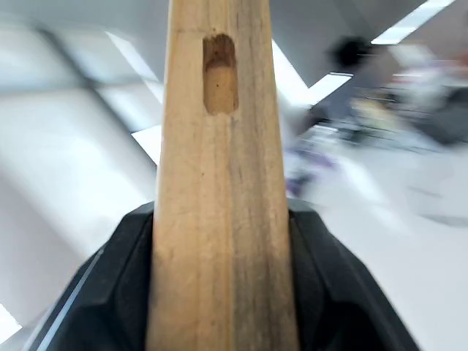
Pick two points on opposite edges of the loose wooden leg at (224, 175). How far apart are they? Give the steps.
Real size ≈ 4.2 cm
Edge pixels: (158, 175), (283, 175)
Size in the image = 283 − 158 = 125 px
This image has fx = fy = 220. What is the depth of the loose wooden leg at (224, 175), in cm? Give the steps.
Depth = focal length × real size ÷ size in the image = 220 × 4.2 ÷ 125 = 7.4 cm
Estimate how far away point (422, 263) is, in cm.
36.5
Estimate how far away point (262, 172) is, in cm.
7.4
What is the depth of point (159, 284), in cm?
6.5
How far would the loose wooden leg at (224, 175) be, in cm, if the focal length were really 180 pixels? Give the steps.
Depth = focal length × real size ÷ size in the image = 180 × 4.2 ÷ 125 = 6.0 cm
